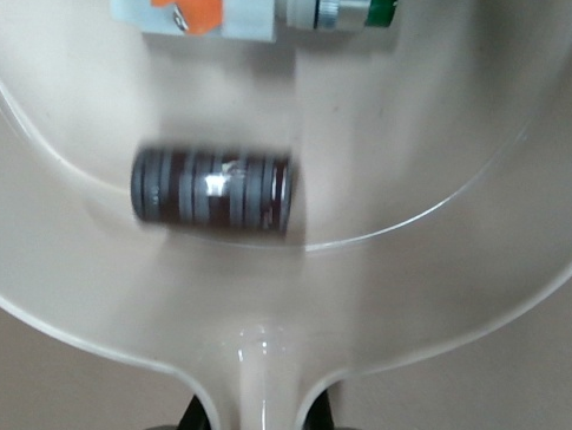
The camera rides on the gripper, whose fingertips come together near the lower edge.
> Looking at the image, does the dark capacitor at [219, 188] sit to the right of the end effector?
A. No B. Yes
A. No
